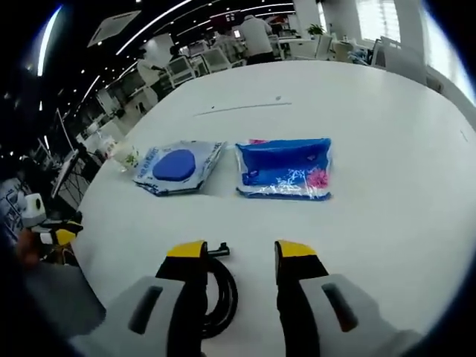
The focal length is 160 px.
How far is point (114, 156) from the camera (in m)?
0.287
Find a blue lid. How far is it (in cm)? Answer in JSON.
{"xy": [176, 167], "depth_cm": 28.0}
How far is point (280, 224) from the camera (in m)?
0.176
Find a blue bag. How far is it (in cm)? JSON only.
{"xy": [285, 168], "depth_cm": 20.9}
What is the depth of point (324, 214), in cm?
16.6
